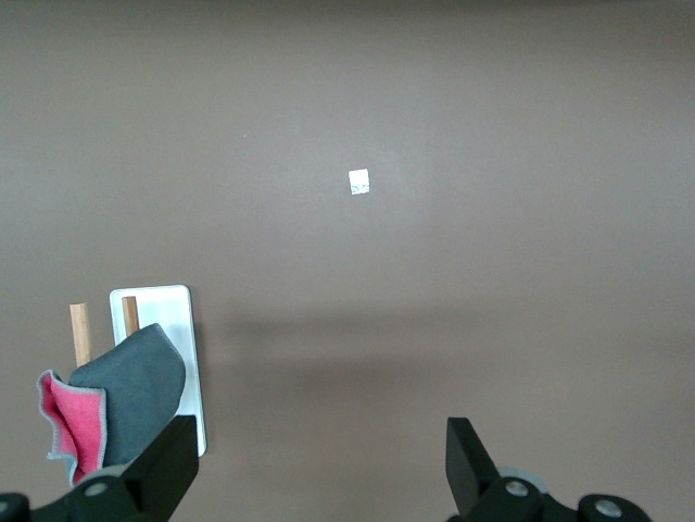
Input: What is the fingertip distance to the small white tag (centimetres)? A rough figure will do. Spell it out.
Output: Forty-three centimetres
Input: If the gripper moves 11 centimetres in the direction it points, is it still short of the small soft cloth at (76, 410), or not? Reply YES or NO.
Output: YES
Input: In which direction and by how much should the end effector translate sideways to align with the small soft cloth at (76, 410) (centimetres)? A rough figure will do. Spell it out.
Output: Left: twenty-seven centimetres
